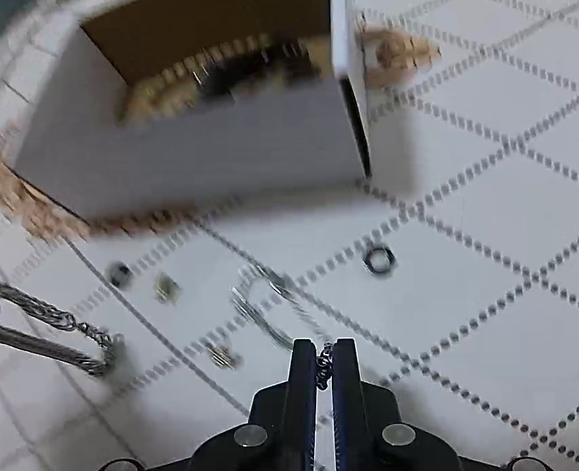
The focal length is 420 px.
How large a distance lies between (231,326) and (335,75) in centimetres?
11.5

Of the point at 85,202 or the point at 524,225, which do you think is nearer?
the point at 524,225

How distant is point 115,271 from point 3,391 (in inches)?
4.79

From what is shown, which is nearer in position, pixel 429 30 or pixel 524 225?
pixel 524 225

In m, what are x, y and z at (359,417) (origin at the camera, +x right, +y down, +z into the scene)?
(0.014, 0.038, 0.081)

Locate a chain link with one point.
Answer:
[324, 366]

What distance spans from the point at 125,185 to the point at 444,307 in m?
0.161

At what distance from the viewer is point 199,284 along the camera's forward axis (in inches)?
7.87

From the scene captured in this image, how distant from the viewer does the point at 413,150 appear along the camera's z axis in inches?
7.64

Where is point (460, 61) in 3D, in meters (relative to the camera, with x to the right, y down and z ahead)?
(0.094, -0.098, 0.208)

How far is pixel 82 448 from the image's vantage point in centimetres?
18.3

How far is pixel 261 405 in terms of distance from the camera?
89 millimetres

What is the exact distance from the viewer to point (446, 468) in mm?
64

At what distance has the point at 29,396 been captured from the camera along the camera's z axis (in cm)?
20.6

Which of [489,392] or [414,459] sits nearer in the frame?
[414,459]

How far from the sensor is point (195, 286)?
0.200 m

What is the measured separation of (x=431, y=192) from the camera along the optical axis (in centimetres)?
18.3

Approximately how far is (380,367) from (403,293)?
3.2 cm
